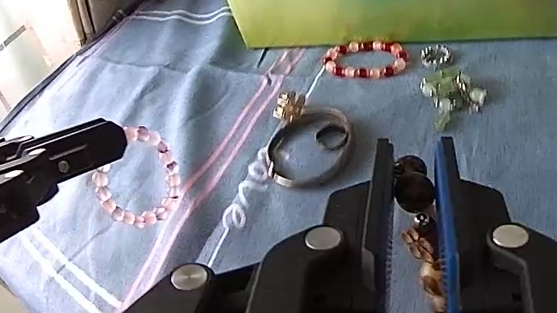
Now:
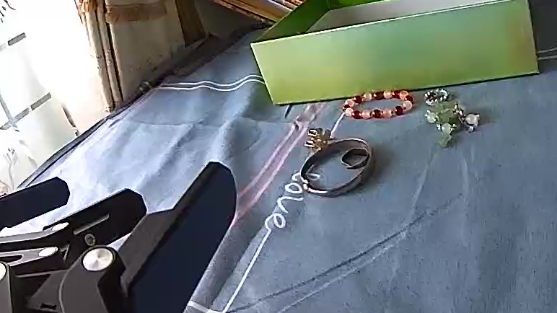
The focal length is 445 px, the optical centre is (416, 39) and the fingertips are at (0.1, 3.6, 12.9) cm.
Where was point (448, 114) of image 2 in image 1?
[449, 86]
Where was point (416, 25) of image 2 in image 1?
out of view
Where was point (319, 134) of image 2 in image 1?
[290, 100]
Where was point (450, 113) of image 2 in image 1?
[451, 85]
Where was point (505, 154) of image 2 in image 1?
[514, 151]
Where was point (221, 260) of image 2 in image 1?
[173, 265]
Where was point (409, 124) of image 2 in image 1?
[400, 91]
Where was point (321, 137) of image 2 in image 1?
[293, 104]
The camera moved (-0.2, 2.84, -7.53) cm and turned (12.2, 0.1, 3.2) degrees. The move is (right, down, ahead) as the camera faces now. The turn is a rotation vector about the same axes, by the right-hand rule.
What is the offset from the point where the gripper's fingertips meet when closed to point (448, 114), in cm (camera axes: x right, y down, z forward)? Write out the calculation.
In image 1: (449, 86)
Lens distortion: small
Without the rotation = (449, 86) rotated by (-12.2, -0.1, -3.2) degrees = (455, 183)
Shift in y = 183 - 114 = 69 px
Pixels from centre = 183 - 39 = 144 px
Depth = (focal length × move down - pixels from centre × move ahead) / shift = (445 × 2.84 - 144 × (-7.53)) / 69 = (1263.8 - (-1084.32)) / 69 = 2348.12 / 69 = 34.0 cm
Right of the camera = (x - centre x) × depth / focal length = (448 - 416) × 34.0 / 445 = 2.4 cm
Down from the camera = (y - centre y) × depth / focal length = (114 - 39) × 34.0 / 445 = 5.7 cm
From the fingertips = (right, down, depth) - fingertips = (2.4, 5.7, 34.0) - (0.1, 3.6, 12.9) = (2.3, 2.1, 21.1) cm
Between the fingers? no
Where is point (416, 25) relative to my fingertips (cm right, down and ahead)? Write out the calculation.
In image 1: out of view, so can't triangulate
Depth by eye ≈ 38.8 cm
Right of the camera = (x - centre x) × depth / focal length = (416 - 416) × 38.8 / 445 = 0.0 cm
Down from the camera = (y - centre y) × depth / focal length = (25 - 39) × 38.8 / 445 = -1.2 cm
From the fingertips = (right, down, depth) - fingertips = (0.0, -1.2, 38.8) - (0.1, 3.6, 12.9) = (-0.1, -4.8, 25.9) cm
Between the fingers? no
